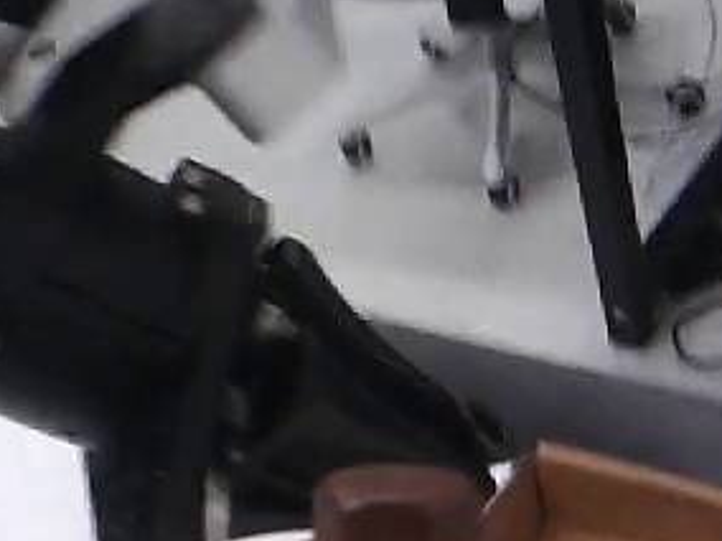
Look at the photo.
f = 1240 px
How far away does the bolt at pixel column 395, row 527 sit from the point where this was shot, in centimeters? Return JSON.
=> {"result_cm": 10.7}
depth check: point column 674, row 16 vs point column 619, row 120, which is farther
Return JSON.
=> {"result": "point column 674, row 16"}
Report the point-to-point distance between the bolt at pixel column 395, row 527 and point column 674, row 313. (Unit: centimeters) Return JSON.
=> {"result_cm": 169.4}
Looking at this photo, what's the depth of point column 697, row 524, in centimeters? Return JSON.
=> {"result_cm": 50.3}
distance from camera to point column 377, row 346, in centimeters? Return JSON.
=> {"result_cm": 31.5}
